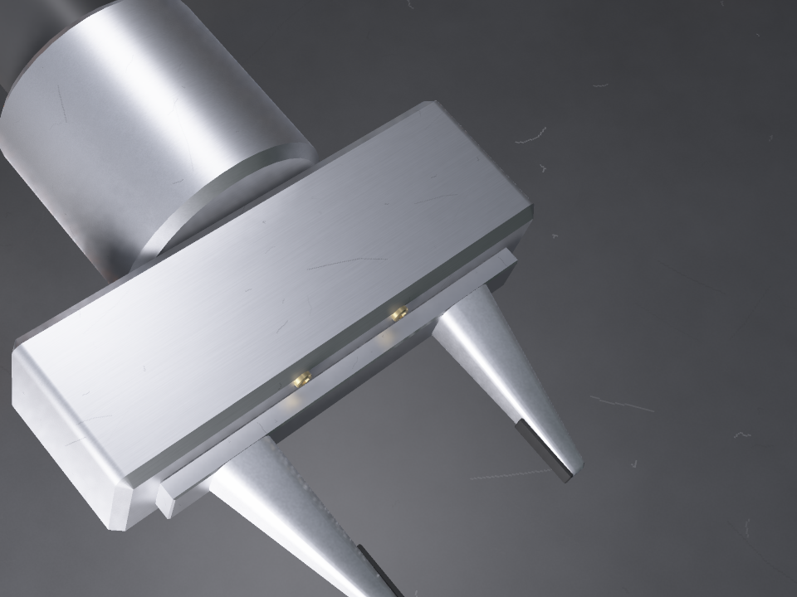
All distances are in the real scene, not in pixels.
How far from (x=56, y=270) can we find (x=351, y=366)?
32.7cm

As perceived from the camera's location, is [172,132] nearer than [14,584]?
Yes

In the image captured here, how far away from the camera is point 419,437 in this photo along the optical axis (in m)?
0.608

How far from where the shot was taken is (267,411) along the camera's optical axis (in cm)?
34.6

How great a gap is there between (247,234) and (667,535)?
0.993ft

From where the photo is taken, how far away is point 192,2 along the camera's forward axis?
72.7cm

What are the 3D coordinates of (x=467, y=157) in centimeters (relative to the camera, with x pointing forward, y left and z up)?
(38.7, -2.0, 4.0)

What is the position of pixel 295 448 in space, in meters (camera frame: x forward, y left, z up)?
(0.605, 0.046, -0.067)

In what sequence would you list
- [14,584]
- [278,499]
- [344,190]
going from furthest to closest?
[14,584]
[344,190]
[278,499]

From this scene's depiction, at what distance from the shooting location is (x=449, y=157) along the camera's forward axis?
0.386m

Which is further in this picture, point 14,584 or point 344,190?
point 14,584

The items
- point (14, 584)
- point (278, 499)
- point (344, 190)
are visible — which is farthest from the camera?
point (14, 584)

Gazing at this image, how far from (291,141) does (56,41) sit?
6.7 cm

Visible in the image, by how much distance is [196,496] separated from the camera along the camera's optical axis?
13.42 inches

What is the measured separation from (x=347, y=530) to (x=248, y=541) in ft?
0.140

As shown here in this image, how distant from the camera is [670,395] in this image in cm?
61.9

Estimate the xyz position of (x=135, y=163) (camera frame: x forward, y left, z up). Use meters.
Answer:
(0.348, 0.068, 0.035)

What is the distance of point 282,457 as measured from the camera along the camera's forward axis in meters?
0.341

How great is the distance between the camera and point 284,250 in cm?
35.8

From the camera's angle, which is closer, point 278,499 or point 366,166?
point 278,499

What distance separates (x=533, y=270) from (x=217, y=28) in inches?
8.56

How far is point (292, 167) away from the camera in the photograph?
0.367 m

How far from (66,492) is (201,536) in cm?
6.4
